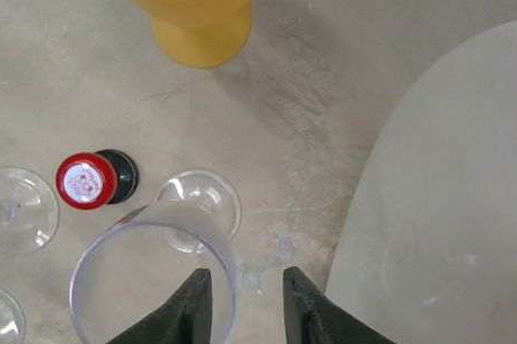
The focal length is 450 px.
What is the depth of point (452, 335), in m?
0.16
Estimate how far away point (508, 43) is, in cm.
17.8
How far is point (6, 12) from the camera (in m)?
0.32
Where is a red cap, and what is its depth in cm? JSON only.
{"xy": [86, 179], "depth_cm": 26.7}
